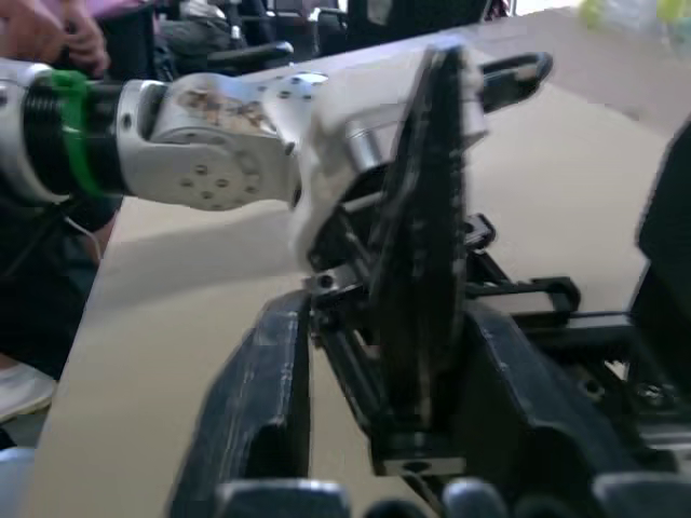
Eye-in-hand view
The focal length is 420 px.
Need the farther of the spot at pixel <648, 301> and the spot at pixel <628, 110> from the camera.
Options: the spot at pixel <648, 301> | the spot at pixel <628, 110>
the spot at pixel <628, 110>

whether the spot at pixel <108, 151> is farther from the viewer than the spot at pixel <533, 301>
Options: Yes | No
Yes

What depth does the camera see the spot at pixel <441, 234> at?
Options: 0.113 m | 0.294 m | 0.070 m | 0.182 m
0.070 m

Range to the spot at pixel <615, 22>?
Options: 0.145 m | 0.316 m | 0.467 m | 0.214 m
0.467 m

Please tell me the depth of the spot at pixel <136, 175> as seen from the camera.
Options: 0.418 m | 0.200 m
0.200 m

